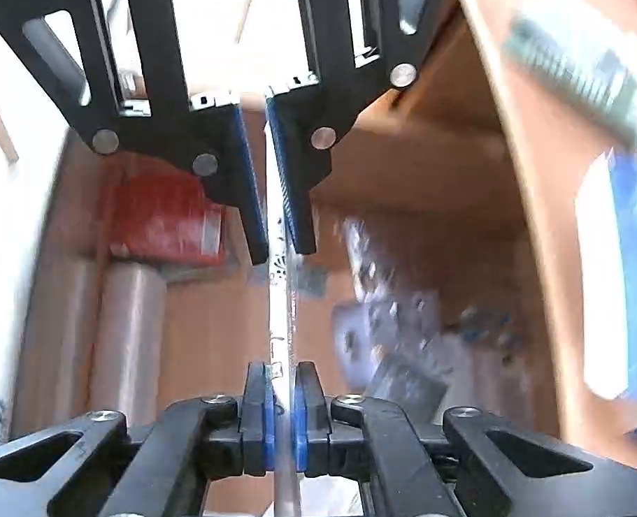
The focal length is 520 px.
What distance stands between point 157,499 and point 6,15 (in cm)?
10.0

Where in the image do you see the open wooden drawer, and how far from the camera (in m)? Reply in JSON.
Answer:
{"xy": [212, 321], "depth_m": 0.305}

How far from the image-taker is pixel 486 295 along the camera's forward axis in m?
0.362

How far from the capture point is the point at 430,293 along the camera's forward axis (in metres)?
0.349

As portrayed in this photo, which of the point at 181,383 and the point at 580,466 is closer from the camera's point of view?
the point at 580,466

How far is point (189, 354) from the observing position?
0.293 m

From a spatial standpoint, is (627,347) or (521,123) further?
(521,123)

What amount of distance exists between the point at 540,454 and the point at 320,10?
99 mm

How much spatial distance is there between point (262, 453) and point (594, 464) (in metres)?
0.061

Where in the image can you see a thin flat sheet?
(280,314)

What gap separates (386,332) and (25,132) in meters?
1.040

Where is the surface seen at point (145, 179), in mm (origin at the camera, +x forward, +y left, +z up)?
(311, 108, 49)

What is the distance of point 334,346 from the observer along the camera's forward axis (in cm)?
31.9

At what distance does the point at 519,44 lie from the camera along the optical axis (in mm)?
173

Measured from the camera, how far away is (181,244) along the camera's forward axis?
304 millimetres

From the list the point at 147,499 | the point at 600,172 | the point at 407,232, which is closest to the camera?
the point at 147,499

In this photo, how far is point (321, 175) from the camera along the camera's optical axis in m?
0.150

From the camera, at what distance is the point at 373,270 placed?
345 mm

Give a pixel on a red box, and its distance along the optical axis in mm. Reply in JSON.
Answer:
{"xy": [170, 216], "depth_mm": 306}

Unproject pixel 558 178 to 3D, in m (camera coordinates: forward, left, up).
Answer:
(0.151, -0.076, 0.025)
